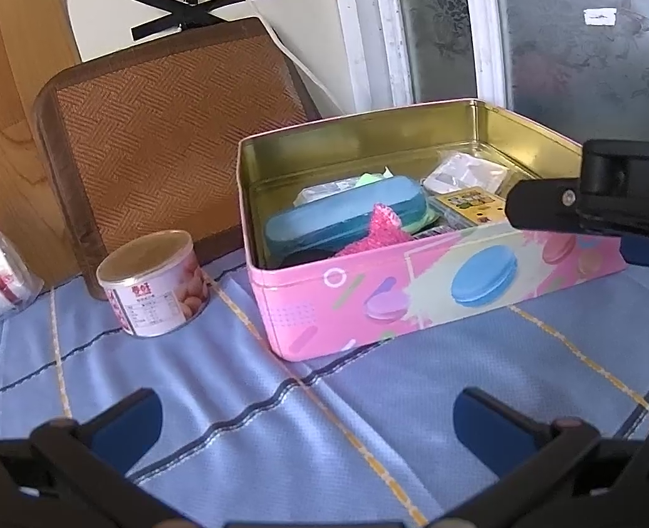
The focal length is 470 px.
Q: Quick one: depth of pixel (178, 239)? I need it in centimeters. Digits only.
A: 36
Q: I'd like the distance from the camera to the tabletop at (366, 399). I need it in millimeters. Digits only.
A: 258
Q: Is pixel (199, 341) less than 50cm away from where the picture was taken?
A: yep
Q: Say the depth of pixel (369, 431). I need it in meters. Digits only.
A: 0.24
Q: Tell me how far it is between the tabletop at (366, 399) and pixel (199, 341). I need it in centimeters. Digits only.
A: 13
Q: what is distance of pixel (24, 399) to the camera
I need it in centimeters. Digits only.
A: 30
